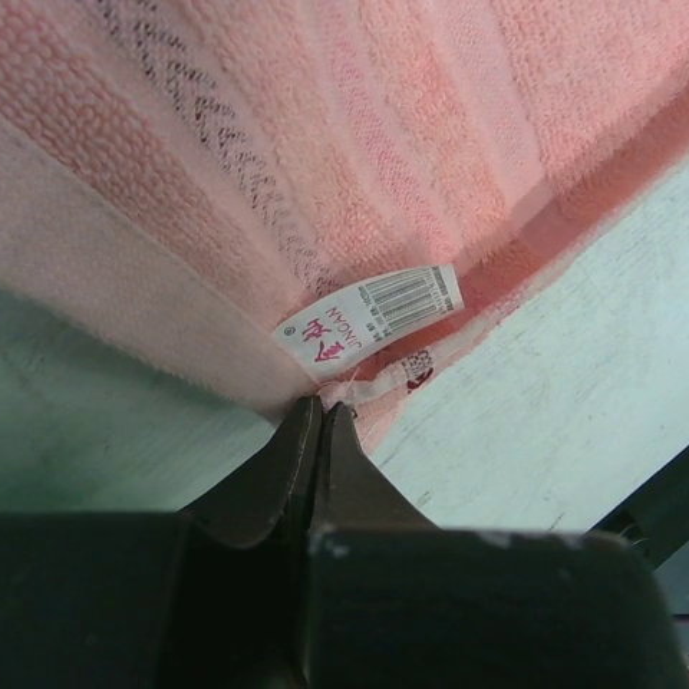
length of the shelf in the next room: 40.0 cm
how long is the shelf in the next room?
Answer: the shelf in the next room is 40.0 cm long.
What is the length of the white label seen at (372, 310) at its widest or tallest, whichever is longer? [cm]
Answer: 4.7 centimetres
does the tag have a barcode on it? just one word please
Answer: yes
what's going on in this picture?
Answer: a dark gripper is at the corner of a pink striped towel with a white label, lying on a pale surface.
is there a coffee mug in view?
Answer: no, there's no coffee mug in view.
